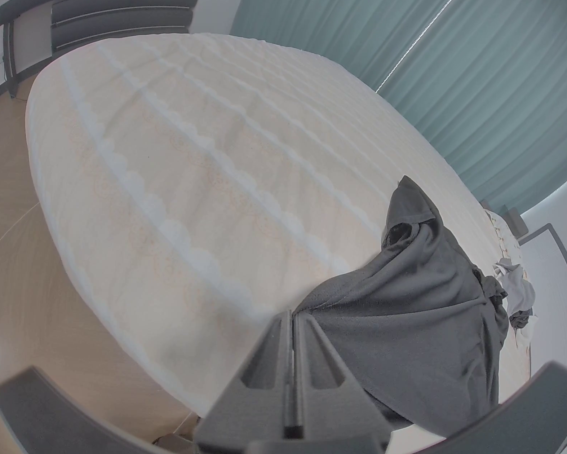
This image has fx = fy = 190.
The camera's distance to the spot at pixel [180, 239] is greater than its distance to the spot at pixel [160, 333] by 27 mm.
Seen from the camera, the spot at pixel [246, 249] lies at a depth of 138 mm.
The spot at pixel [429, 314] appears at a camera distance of 167 mm.
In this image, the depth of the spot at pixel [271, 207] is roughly 164 mm.
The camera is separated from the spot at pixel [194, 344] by 98 mm.
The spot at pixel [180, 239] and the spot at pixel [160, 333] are 62 mm apart.
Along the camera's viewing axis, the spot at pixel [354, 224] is 196 mm out.
